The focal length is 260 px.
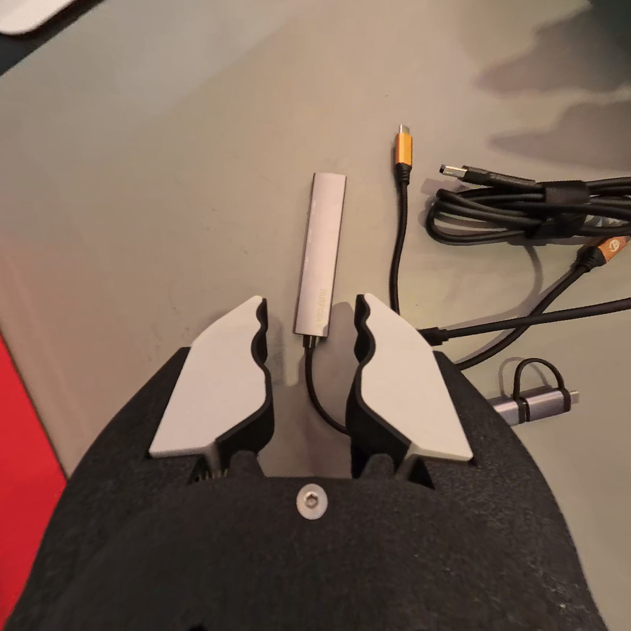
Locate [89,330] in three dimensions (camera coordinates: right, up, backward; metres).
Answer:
(-0.150, -0.010, -0.176)

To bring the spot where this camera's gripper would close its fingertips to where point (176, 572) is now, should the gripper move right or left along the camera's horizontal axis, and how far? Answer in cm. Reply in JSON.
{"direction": "left", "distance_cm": 2.0}

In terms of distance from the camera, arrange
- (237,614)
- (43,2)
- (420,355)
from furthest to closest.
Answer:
(43,2)
(420,355)
(237,614)

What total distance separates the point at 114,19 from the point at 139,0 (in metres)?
0.023

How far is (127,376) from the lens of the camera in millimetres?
173

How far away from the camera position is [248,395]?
74 mm

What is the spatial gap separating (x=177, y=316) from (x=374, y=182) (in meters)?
0.159

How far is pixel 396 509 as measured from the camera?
48mm

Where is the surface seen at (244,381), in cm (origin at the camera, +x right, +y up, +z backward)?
(-2.1, -2.0, -7.9)

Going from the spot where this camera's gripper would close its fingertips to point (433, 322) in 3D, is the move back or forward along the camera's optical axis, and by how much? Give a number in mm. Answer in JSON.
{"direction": "forward", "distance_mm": 25}

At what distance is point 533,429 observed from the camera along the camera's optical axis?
0.161 meters

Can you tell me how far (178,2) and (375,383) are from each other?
0.295 meters

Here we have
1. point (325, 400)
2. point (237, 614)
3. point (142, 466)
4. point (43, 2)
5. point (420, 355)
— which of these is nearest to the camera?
point (237, 614)

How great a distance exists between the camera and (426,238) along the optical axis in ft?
0.569

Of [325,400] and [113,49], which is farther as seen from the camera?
[113,49]

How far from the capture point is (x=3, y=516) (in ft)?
0.427

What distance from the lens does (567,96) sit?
0.177 m

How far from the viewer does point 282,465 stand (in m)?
0.165

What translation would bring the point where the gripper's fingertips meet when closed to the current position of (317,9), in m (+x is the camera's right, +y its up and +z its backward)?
(0.003, 0.209, -0.044)

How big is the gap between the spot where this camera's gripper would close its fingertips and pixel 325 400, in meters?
0.067

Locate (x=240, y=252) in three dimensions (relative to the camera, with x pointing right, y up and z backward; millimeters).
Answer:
(-50, 42, -177)

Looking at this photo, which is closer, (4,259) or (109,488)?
(109,488)

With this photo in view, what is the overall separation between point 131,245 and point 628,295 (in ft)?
1.057

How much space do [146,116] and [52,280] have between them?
0.130 m

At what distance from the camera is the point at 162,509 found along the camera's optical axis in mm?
48

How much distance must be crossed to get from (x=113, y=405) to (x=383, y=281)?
0.193m

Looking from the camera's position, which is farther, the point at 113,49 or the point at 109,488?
the point at 113,49
